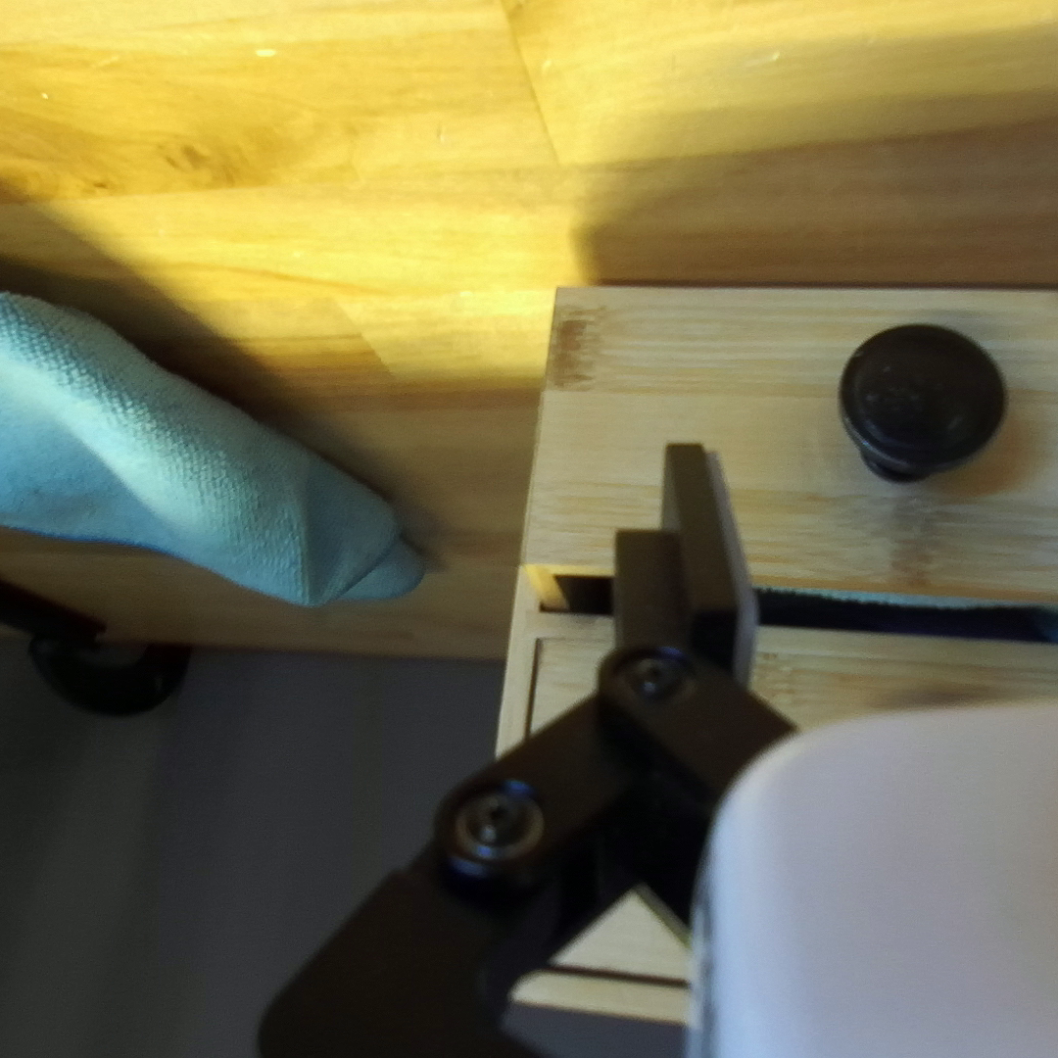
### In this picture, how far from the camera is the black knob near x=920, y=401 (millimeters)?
Approximately 194 millimeters.

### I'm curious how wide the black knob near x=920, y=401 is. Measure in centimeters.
Approximately 3.1 centimeters.

